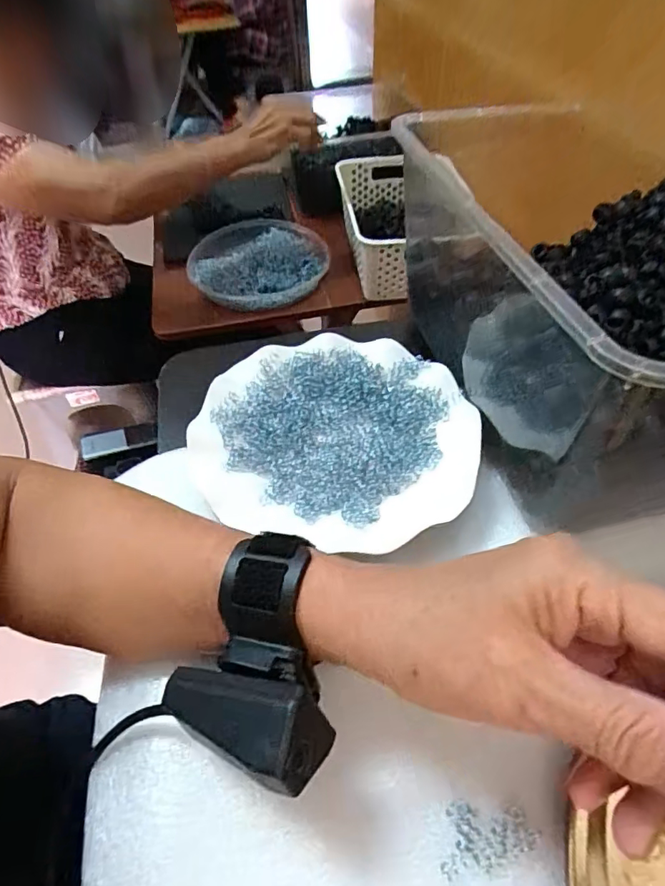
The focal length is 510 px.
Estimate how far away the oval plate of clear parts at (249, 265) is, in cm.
87.0
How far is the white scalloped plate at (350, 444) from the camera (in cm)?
34.0
